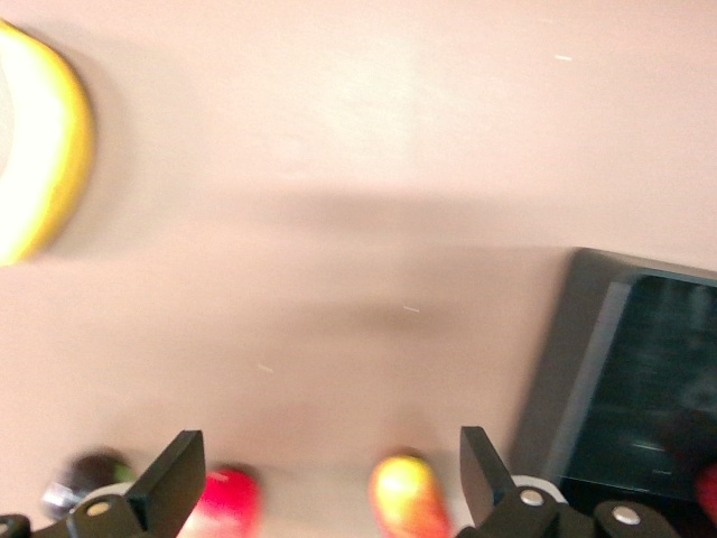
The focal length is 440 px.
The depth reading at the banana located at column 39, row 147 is 342 mm.
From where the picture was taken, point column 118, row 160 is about 358 mm away.
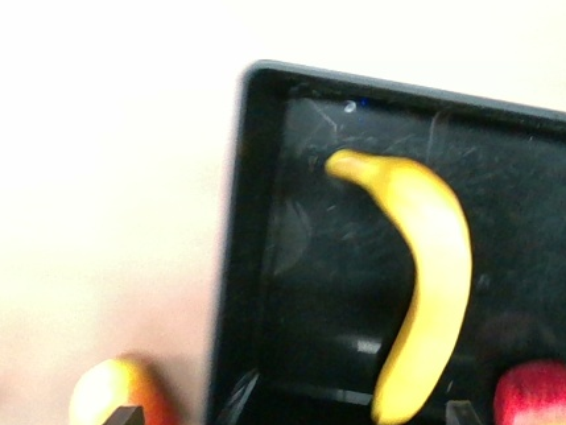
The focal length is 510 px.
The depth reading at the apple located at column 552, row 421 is 304 mm.
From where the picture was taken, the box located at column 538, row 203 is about 325 mm away.
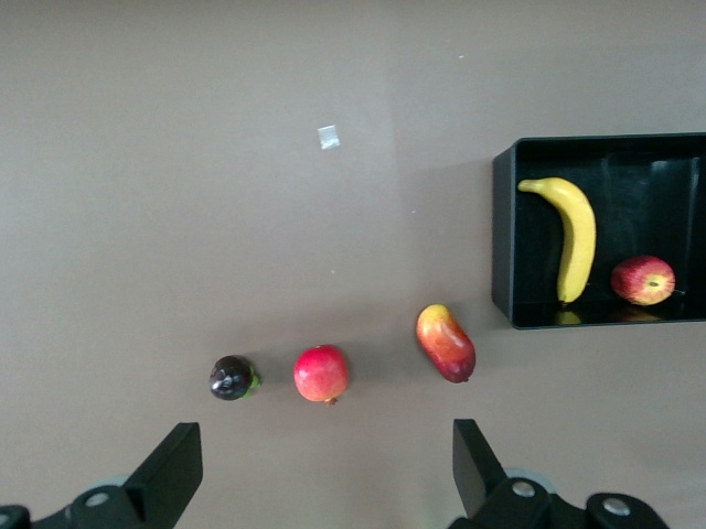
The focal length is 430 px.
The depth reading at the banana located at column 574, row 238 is 606 mm.
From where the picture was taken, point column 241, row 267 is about 630 mm away.
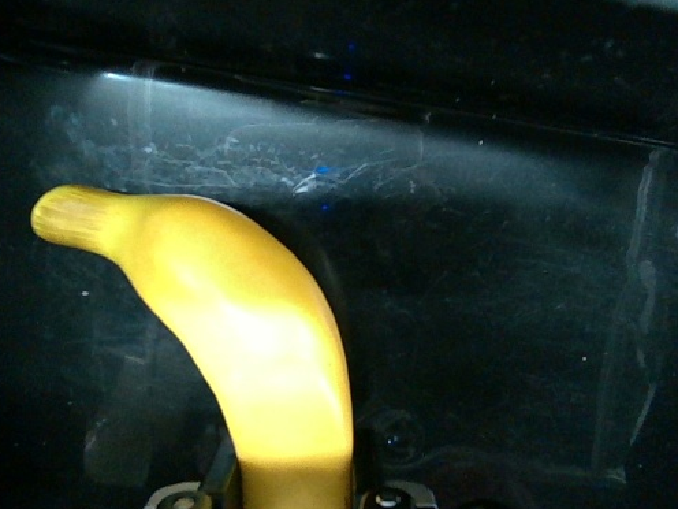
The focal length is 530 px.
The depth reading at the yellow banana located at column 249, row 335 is 135 mm.
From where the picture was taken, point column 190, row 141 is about 166 mm away.
